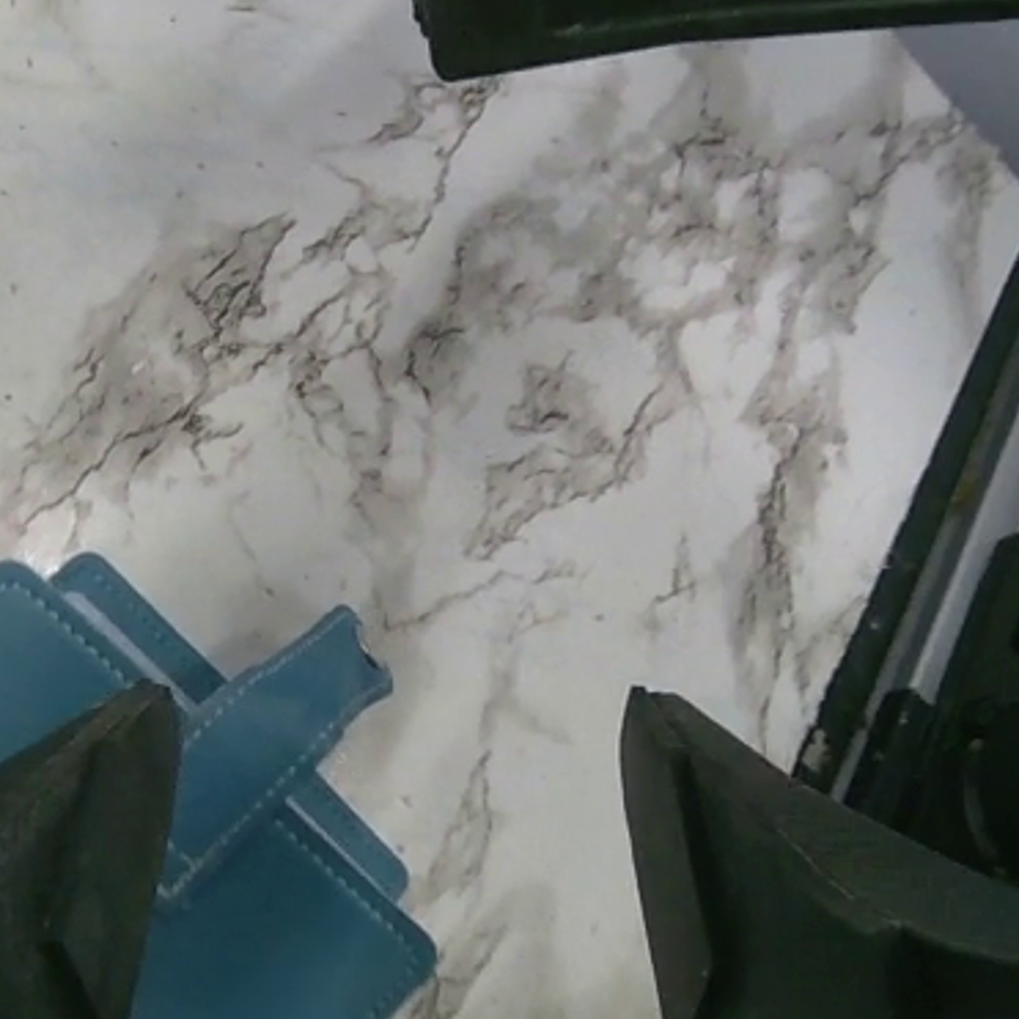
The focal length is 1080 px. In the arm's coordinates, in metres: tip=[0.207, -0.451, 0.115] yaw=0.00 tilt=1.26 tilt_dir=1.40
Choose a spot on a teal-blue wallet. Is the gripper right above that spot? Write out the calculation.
Teal-blue wallet: at (287, 951)
Going straight down, the gripper lands at: (278, 771)
Gap right in the image ≈ 0.007 m
Gap up in the image ≈ -0.029 m
Image right, in the arm's axes = (cos(yaw), sin(yaw)) = (cos(0.00), sin(0.00)) = (1.000, 0.000)
Image up, in the arm's axes = (-sin(yaw), cos(yaw)) = (0.000, 1.000)
Move = gap right * image right + gap up * image up = 0.007 * (1.000, 0.000) + (-0.029) * (0.000, 1.000) = (0.007, -0.029) m
Goal = tip + move = (0.207, -0.451) + (0.007, -0.029) = (0.214, -0.480) m
Distance to move = sqrt(0.007^2 + (-0.029)^2) = 0.030 m
Lined up (within 0.02 m)? 0.030 >= 0.02, so no
